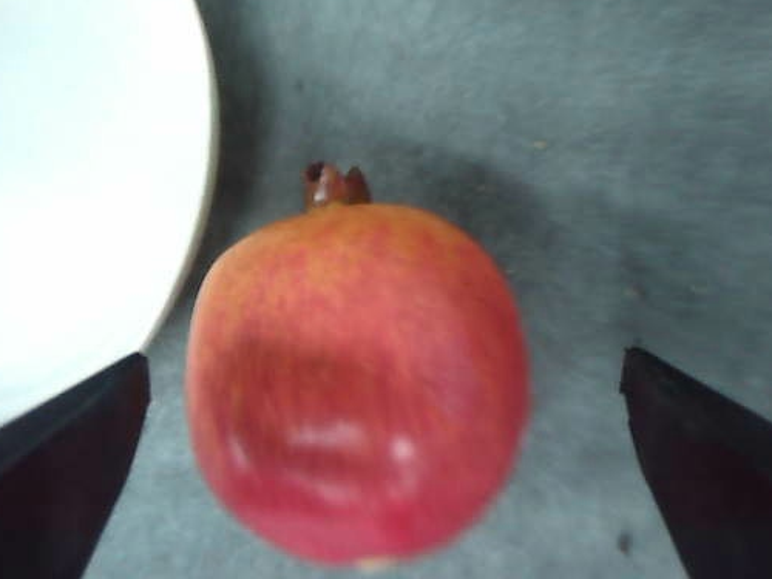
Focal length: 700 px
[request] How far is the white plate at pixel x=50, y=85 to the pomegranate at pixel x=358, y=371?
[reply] 6.5 inches
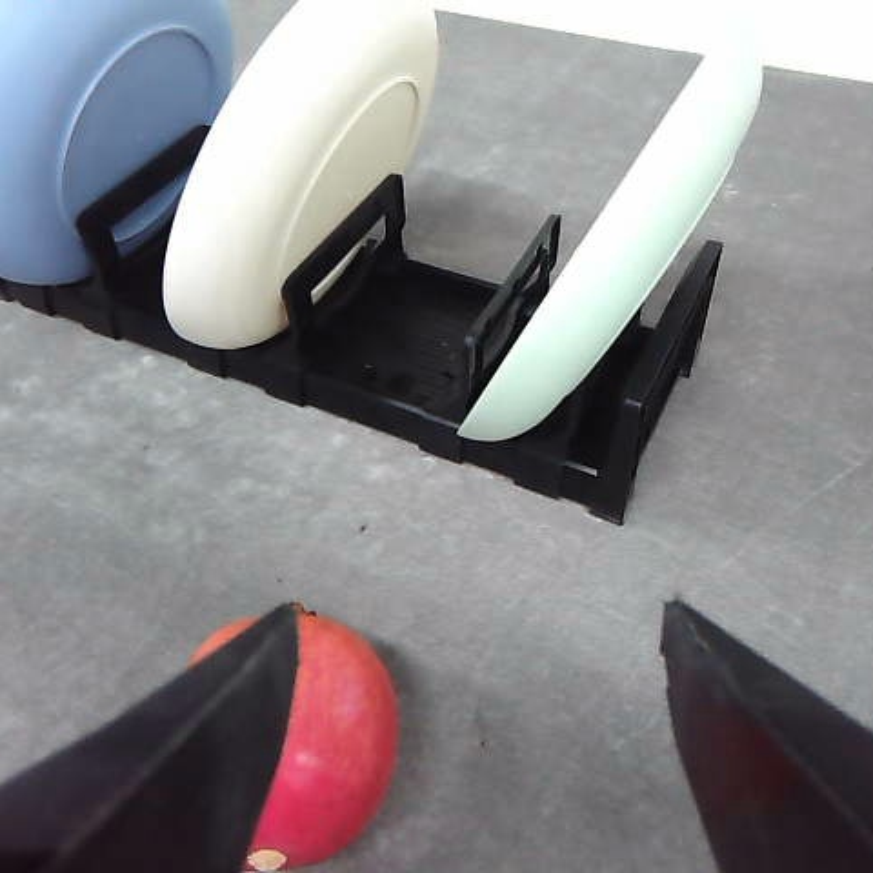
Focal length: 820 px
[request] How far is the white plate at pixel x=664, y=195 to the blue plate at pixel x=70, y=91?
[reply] 10.4 inches
